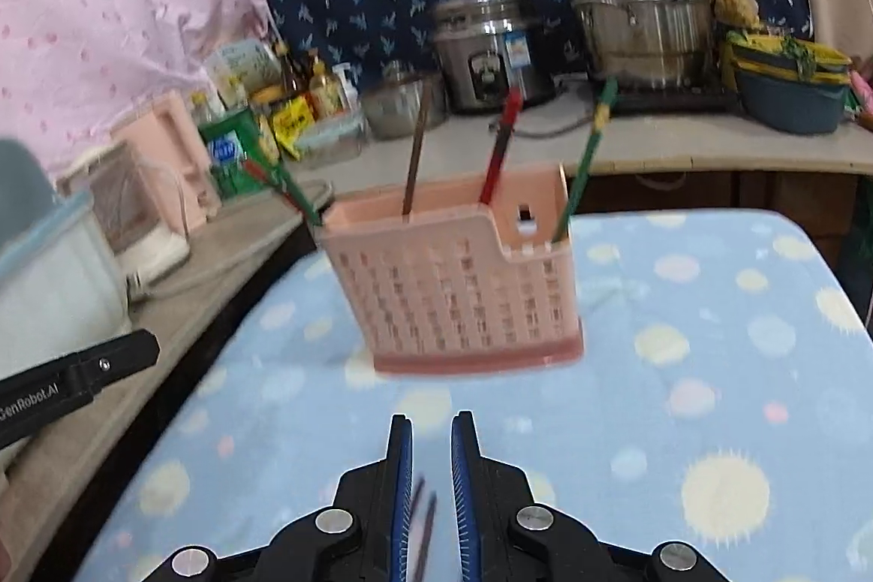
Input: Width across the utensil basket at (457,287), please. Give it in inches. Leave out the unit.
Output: 7.1
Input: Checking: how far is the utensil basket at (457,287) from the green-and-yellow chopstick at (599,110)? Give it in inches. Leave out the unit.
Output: 6.6
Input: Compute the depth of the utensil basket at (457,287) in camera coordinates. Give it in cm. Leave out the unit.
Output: 34.1
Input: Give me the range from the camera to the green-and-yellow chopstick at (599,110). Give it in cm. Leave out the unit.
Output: 29.7
